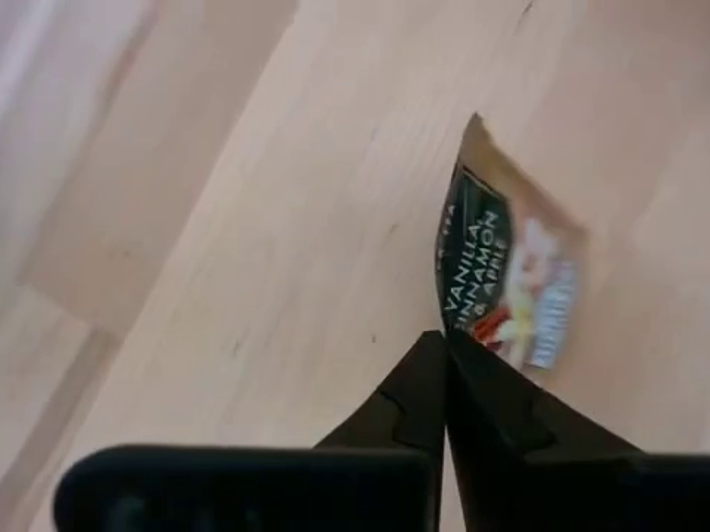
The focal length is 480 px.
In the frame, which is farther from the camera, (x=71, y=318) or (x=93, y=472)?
(x=71, y=318)

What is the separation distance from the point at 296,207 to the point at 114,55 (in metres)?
0.088

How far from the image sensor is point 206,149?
17.3cm

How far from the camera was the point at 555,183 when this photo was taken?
15.8 centimetres

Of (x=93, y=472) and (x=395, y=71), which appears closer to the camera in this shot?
(x=93, y=472)

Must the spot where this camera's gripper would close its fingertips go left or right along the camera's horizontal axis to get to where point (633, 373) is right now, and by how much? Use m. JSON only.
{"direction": "right", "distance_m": 0.075}

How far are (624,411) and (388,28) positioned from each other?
0.503 ft

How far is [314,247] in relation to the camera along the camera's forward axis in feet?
0.547

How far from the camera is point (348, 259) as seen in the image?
16.5cm

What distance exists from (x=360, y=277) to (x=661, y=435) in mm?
113

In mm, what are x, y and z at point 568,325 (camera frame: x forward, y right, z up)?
(155, 71, -20)

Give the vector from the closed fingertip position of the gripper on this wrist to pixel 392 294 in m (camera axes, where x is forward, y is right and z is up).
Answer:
(0.054, -0.004, 0.010)

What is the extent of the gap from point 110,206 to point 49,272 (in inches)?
1.28

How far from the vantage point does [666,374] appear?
0.493ft

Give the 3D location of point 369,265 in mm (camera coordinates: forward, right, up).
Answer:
(164, 5, 0)

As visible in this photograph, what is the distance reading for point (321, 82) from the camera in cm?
16.9

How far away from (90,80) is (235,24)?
0.057 m

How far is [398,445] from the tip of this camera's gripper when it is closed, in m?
0.053

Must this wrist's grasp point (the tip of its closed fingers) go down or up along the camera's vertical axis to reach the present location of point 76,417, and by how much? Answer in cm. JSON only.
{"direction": "down", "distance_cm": 3.4}

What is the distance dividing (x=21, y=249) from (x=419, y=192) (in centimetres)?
14.4

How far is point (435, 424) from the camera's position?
0.064 metres

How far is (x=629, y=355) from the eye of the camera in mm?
152

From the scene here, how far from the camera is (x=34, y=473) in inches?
6.86

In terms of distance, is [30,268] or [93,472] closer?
[93,472]

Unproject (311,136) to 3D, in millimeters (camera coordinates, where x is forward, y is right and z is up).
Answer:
(169, -15, 45)
